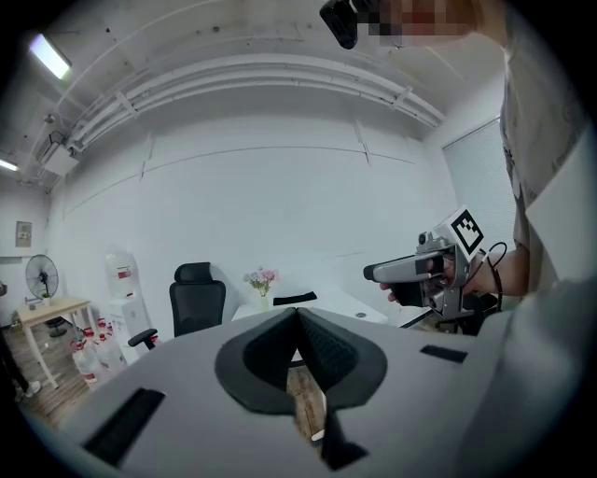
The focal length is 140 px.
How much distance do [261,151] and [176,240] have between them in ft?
3.716

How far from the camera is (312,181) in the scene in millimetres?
1242

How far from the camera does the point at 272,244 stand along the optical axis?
1175 mm

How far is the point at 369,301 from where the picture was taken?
1.302 metres

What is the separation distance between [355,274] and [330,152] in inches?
49.32

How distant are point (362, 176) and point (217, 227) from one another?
4.876 ft

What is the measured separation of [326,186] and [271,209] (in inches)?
21.71

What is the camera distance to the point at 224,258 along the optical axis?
3.650ft

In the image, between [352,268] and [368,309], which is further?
[352,268]

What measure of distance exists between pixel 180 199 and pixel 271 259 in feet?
3.353

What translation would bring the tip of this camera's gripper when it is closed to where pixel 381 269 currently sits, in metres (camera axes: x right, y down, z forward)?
(0.109, -0.013, 0.063)

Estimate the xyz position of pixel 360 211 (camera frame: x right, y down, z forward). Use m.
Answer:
(0.638, -0.282, 1.306)

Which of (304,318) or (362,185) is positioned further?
(362,185)

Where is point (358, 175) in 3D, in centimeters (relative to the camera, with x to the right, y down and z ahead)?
(65.3, -67.6, 132.2)

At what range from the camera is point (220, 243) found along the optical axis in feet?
3.647

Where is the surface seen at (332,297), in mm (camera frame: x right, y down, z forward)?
(304, 477, 1103)

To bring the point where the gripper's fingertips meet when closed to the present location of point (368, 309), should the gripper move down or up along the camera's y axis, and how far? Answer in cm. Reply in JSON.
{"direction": "down", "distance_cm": 39.5}

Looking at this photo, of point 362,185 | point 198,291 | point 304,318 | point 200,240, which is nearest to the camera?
point 304,318

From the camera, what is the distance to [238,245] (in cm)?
113.3

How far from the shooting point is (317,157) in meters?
1.262

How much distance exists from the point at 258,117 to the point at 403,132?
2076 mm

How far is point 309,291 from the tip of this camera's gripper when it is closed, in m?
1.179

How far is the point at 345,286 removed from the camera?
4.136ft

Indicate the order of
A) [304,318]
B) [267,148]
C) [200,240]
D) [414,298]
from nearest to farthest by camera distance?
[304,318], [414,298], [200,240], [267,148]

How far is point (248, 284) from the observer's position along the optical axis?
3.724ft

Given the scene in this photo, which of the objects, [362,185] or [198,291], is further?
[362,185]

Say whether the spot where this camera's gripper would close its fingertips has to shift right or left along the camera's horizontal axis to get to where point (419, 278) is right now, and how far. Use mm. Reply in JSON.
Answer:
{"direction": "right", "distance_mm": 156}
